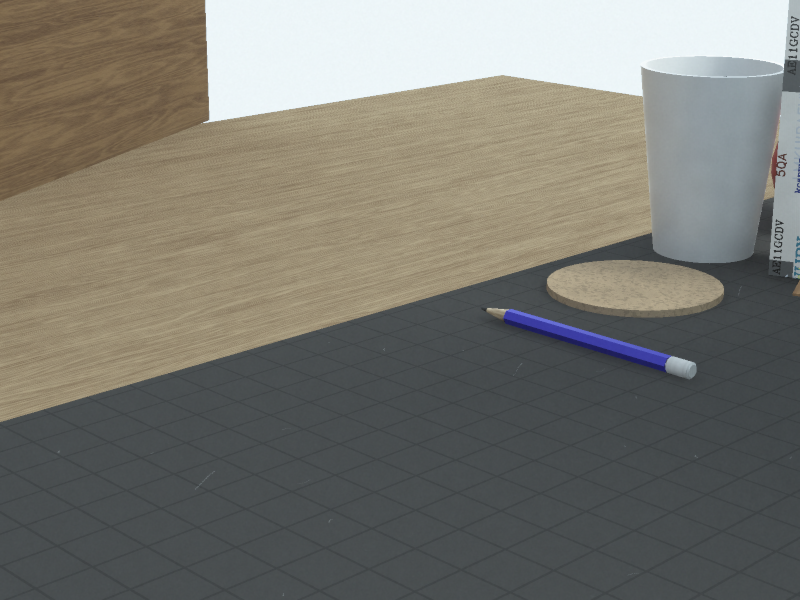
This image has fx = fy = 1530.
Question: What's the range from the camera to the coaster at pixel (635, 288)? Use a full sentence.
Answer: Relative to the camera, the coaster at pixel (635, 288) sits at a depth of 85.0 cm.

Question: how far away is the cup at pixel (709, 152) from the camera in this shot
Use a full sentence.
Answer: The cup at pixel (709, 152) lies at roughly 88.6 cm from the camera.

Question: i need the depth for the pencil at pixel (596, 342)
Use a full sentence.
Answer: The camera's distance to the pencil at pixel (596, 342) comes out to 75.6 cm.

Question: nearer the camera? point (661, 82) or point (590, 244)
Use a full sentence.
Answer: Point (661, 82) and point (590, 244) differ in depth, and the closer of them is point (661, 82).

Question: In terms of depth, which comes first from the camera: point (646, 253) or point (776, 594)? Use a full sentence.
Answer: Between point (646, 253) and point (776, 594), the lens is nearest to point (776, 594).

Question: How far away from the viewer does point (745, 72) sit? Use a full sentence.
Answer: Relative to the camera, point (745, 72) sits at a depth of 93.9 cm.

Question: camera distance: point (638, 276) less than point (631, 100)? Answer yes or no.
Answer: yes

